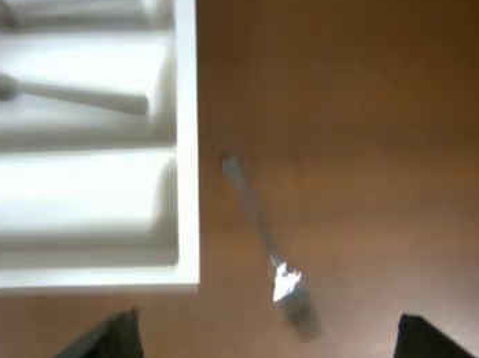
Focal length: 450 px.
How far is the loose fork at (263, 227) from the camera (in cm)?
44.1
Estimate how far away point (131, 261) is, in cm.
40.2
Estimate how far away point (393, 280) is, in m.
0.438
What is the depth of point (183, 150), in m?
0.386
